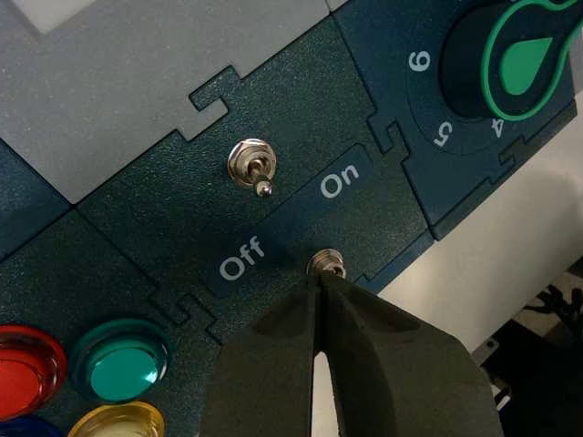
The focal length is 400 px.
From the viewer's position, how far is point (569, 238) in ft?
1.284

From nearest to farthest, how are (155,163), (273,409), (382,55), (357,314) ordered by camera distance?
(273,409)
(357,314)
(155,163)
(382,55)

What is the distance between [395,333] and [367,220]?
77 mm

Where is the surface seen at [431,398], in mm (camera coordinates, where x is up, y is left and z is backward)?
(-32, -25, -69)

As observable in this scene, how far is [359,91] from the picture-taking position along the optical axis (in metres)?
0.140

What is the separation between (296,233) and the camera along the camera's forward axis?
0.148m

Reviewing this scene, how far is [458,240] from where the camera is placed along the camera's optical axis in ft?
1.036

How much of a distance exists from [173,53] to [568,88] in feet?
0.595

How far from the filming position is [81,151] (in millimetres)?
109

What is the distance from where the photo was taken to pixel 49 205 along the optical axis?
110mm

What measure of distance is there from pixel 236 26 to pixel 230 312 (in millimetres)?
97

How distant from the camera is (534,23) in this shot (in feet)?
0.454

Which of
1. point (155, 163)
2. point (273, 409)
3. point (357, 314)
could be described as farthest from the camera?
point (155, 163)

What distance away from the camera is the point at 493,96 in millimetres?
141

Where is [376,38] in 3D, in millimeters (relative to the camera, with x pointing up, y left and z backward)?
(62, -30, -136)

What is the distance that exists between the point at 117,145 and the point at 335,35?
7.7 centimetres

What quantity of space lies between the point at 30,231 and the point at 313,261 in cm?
9.4

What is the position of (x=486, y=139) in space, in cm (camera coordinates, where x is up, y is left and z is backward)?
(3.5, -8.7, -17.4)

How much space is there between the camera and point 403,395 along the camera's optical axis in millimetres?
69

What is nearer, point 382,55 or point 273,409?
point 273,409

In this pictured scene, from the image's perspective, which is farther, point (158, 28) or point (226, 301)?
point (226, 301)

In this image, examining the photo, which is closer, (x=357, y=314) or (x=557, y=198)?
(x=357, y=314)

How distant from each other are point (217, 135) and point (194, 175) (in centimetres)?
1.5
